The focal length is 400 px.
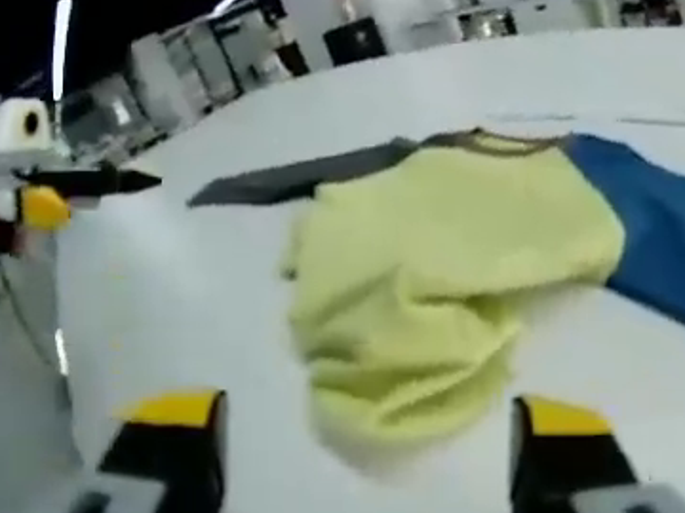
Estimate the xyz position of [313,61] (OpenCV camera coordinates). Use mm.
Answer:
(-270, -1669, 3145)

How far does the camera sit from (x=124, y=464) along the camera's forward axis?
0.231 ft

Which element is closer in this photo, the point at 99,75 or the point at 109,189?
the point at 109,189

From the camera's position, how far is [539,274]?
208mm

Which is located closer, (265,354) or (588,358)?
(588,358)

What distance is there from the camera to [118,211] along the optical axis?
86.2cm

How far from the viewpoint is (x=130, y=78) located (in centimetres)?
483.6

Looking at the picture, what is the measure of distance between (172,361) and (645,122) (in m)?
0.520

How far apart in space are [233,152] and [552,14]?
2053mm

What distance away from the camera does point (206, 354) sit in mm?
301

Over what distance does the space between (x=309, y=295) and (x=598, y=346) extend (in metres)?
0.183

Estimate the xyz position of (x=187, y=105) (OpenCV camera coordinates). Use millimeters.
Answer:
(-2262, -2114, 5145)

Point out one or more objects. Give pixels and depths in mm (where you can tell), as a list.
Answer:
- strip (649, 116): 325 mm
- shirt (450, 263)

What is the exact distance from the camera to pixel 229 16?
4.773 meters

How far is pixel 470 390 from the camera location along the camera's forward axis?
0.185 m

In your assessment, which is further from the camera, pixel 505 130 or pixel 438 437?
pixel 505 130

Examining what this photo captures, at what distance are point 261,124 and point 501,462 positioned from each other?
0.980 m

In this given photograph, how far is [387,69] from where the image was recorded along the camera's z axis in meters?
0.988
